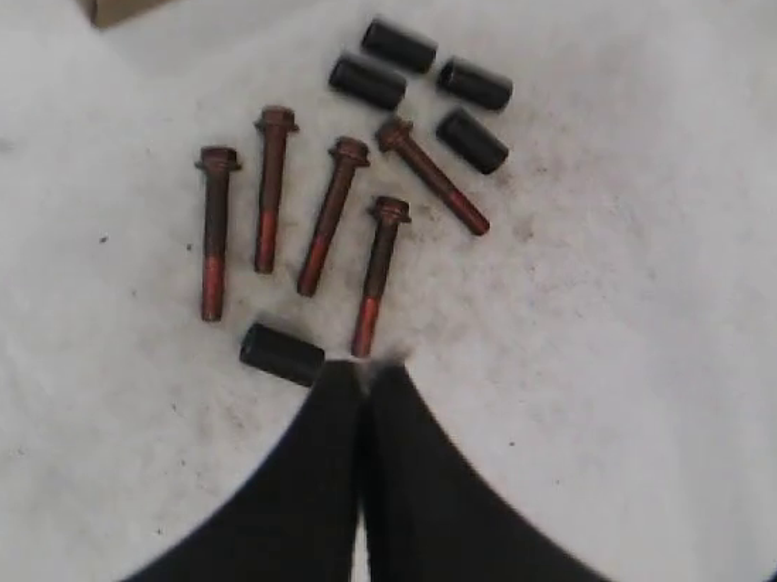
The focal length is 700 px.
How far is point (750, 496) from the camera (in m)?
0.39
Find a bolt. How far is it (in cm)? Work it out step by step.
Location: (380, 274)
Edges: (369, 354), (393, 199)
Span in pixels = √((393 - 369)² + (354 - 199)²) = 157 px
Actual span ≈ 7.3 cm
Depth = focal length × actual span / span in pixels = 700 × 7.3 / 157 = 32.5 cm
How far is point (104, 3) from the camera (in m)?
0.28
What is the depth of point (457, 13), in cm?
36.2
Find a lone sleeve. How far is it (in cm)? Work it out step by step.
Location: (280, 353)
Edges: (274, 374), (289, 334)
Span in pixels = √((289 - 274)² + (374 - 334)²) = 43 px
Actual span ≈ 1.8 cm
Depth = focal length × actual span / span in pixels = 700 × 1.8 / 43 = 29.3 cm
